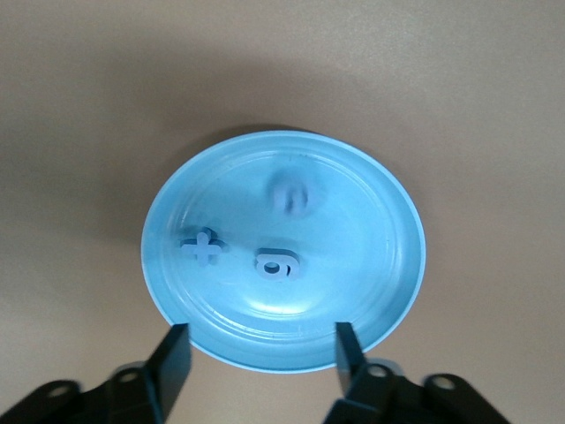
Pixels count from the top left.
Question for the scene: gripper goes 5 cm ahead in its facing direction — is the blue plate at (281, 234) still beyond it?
yes
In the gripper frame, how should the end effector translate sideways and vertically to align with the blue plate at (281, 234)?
right by 0.9 cm and up by 3.4 cm
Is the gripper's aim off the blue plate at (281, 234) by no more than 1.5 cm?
no
